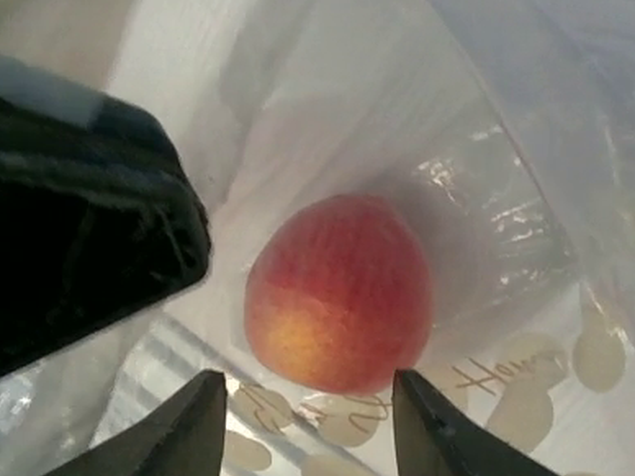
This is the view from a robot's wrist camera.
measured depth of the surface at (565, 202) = 25 cm
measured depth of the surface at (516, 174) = 26 cm
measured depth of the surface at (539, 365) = 27 cm
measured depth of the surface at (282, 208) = 29 cm
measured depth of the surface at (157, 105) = 30 cm
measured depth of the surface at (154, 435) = 10 cm
